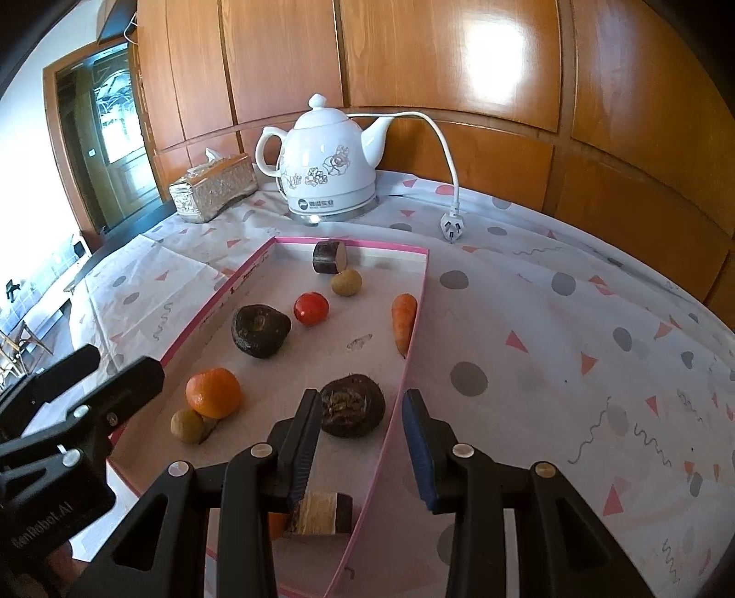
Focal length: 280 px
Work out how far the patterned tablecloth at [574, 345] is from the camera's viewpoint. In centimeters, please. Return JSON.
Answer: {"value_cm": 21.2}
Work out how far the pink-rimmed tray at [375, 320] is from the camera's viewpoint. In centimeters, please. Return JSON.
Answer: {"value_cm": 24.1}
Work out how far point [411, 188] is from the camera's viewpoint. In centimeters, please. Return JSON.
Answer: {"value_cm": 42.0}
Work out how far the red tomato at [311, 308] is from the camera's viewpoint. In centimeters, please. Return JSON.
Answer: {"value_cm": 23.1}
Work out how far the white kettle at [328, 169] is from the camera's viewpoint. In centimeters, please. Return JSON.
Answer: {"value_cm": 33.9}
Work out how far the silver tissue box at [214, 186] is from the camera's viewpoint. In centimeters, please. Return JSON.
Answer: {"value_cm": 45.7}
